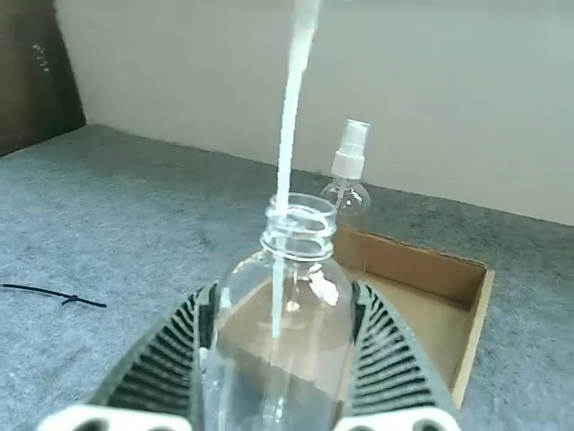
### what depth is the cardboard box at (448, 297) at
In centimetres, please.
33.3 cm.

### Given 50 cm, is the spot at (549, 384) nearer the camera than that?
Yes.

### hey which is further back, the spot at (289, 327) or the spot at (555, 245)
The spot at (555, 245).

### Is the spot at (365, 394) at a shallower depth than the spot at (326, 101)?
Yes.

